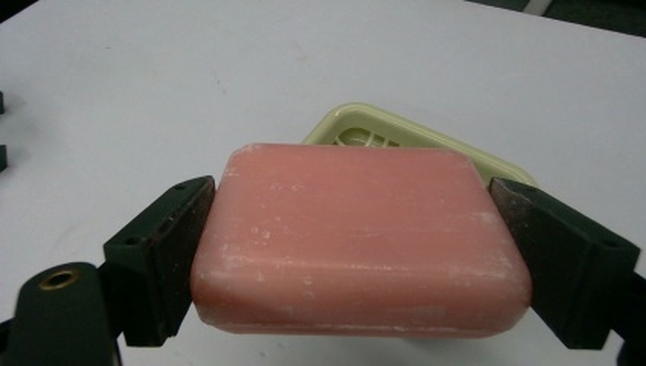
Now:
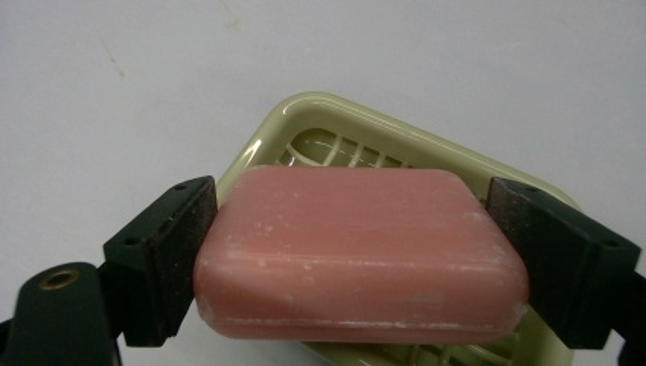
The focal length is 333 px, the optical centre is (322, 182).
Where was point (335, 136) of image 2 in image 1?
[369, 133]
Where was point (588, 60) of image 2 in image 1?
[581, 86]
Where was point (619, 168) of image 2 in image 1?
[595, 168]
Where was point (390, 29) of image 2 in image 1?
[420, 62]
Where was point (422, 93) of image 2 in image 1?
[441, 109]
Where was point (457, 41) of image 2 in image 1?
[473, 72]
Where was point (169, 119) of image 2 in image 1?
[255, 122]
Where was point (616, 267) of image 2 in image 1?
on the gripper
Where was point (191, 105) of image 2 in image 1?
[270, 114]
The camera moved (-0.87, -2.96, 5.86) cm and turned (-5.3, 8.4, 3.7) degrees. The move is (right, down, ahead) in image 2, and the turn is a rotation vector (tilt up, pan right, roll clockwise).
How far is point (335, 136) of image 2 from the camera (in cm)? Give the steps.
In image 1: (369, 133)
Lens distortion: small
With the camera's turn undone = (369, 133) rotated by (5.3, -8.4, -3.7) degrees = (316, 100)
Parallax in y = 100 - 136 = -36 px
Pixels from centre = 100 - 182 = -82 px
Depth = (focal length * move down - pixels from centre * move ahead) / parallax = (333 * (-2.96) - (-82) * 5.86) / (-36) = (-985.68 - (-480.52)) / (-36) = -505.16 / (-36) = 14.0 cm
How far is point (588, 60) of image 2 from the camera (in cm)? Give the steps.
In image 1: (581, 86)
Lens distortion: small
With the camera's turn undone = (581, 86) rotated by (5.3, -8.4, -3.7) degrees = (510, 48)
Parallax in x = 510 - 588 = -78 px
Pixels from centre = 510 - 322 = 188 px
Depth = (focal length * move right - pixels from centre * move ahead) / parallax = (333 * (-0.87) - 188 * 5.86) / (-78) = (-289.71 - 1101.68) / (-78) = -1391.39 / (-78) = 17.8 cm
